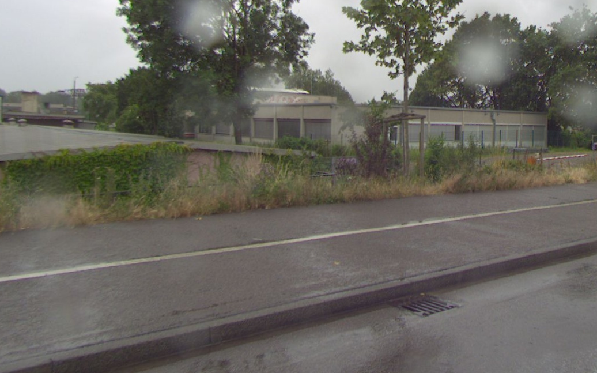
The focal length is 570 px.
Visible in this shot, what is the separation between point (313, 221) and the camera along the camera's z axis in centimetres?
803

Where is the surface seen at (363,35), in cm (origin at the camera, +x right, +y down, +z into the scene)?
(137, -309, 1194)

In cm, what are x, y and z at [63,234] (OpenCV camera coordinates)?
(-266, 50, 721)

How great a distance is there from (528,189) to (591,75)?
53.0 meters

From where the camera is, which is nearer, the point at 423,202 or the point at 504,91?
the point at 423,202

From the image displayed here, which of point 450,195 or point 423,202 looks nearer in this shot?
point 423,202

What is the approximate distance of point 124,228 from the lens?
300 inches

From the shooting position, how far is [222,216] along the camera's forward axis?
8.57m

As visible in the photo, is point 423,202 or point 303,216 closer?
point 303,216

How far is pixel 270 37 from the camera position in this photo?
117 ft

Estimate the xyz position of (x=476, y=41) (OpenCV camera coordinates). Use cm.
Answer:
(2259, -1767, 6955)

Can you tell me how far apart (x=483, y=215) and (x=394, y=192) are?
237cm

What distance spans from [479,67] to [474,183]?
62746 millimetres

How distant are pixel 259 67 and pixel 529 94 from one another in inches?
1686

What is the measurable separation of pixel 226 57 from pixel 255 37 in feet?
9.90

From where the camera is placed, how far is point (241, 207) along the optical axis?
9143mm

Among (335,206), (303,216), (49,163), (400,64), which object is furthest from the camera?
(49,163)

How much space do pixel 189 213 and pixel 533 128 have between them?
5962 cm

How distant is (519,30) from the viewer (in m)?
69.0

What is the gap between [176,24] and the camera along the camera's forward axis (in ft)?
110

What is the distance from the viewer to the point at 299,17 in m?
37.0

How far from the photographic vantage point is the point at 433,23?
12279 millimetres

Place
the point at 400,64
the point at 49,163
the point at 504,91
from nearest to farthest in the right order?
the point at 400,64, the point at 49,163, the point at 504,91
